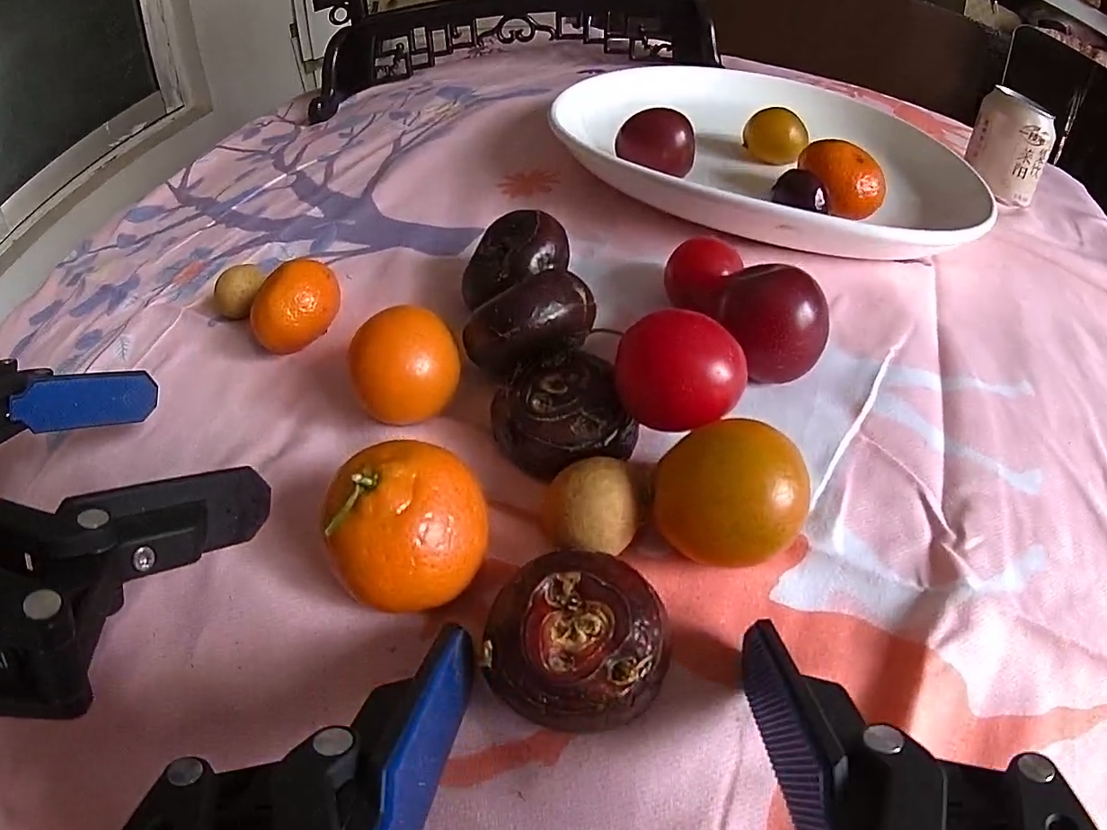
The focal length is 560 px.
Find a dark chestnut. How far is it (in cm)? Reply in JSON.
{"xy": [576, 633], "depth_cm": 10.9}
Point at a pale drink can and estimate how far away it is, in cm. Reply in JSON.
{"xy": [1011, 143], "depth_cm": 26.6}
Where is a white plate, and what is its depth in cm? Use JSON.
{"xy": [935, 207], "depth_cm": 25.0}
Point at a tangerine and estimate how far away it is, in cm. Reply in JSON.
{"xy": [406, 516], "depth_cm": 10.9}
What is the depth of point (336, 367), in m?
0.179
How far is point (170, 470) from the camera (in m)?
0.153
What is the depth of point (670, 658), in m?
0.125
